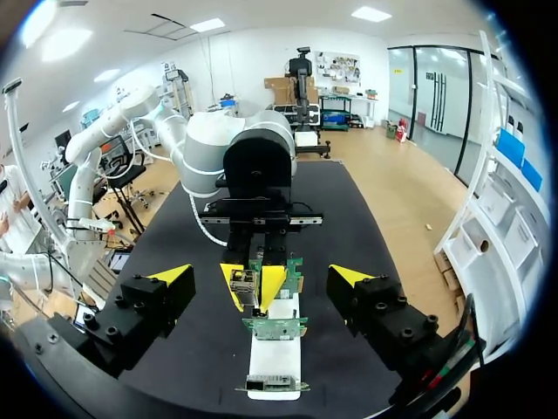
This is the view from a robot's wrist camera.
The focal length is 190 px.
- The spot at (186,71) is how far from the white stand at (275,361)?
- about 4.33 meters
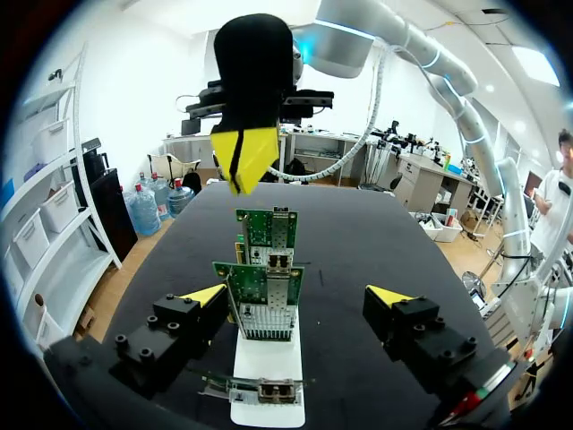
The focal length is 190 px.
- The stand at (268,356) is how far from the spot at (222,330)?
- about 0.07 meters
